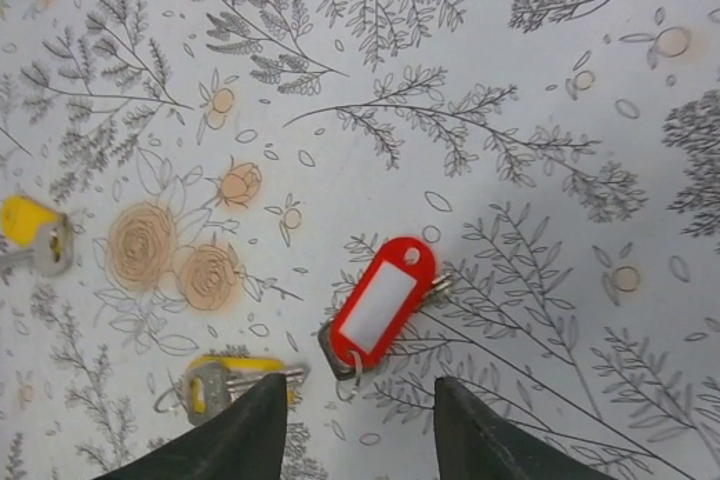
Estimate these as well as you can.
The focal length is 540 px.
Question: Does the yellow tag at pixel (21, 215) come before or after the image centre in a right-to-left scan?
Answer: After

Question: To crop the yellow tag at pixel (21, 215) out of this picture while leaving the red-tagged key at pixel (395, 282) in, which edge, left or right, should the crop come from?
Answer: Left

